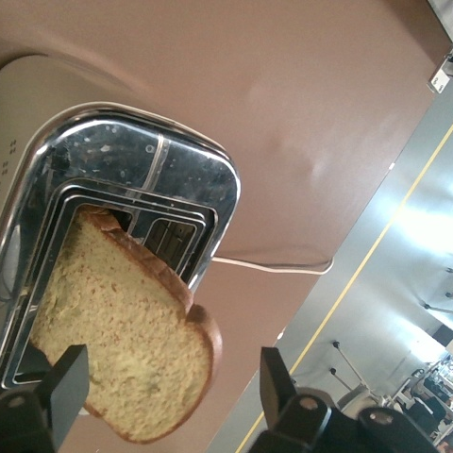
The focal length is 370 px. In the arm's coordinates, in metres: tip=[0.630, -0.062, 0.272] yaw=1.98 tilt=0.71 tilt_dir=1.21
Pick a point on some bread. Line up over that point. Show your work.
Bread: pixel (129, 343)
Where the gripper would land: (40, 158)
Gap right in the image ≈ -0.017 m, after correcting for the viewing angle (in raw pixels, the point is right of the landing spot)
Gap up in the image ≈ 0.012 m, after correcting for the viewing angle (in raw pixels, the point is below the landing spot)
Image right, in the arm's axes = (cos(yaw), sin(yaw)) = (cos(1.98), sin(1.98)) = (-0.398, 0.917)
Image up, in the arm's axes = (-sin(yaw), cos(yaw)) = (-0.917, -0.398)
Move = gap right × image right + gap up × image up = -0.017 × (-0.398, 0.917) + 0.012 × (-0.917, -0.398) = (-0.004, -0.020) m
New position = tip + move = (0.630, -0.062) + (-0.004, -0.020) = (0.626, -0.082) m
Length of the move = √((-0.004)² + (-0.020)²) = 0.02040 m
Lined up already (within 0.02 m)? 0.02040 ≥ 0.02, so no
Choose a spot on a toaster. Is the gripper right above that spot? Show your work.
Toaster: pixel (133, 179)
Where the gripper would land: (40, 158)
Gap right in the image ≈ 0.024 m
Gap up in the image ≈ 0.046 m, after correcting for the viewing angle (in raw pixels, the point is below the landing spot)
Image right, in the arm's axes = (cos(yaw), sin(yaw)) = (cos(1.98), sin(1.98)) = (-0.398, 0.917)
Image up, in the arm's axes = (-sin(yaw), cos(yaw)) = (-0.917, -0.398)
Move = gap right × image right + gap up × image up = 0.024 × (-0.398, 0.917) + 0.046 × (-0.917, -0.398) = (-0.052, 0.004) m
New position = tip + move = (0.630, -0.062) + (-0.052, 0.004) = (0.578, -0.058) m
Length of the move = √((-0.052)² + 0.004²) = 0.052 m
Lined up (within 0.02 m)? 0.052 ≥ 0.02, so no
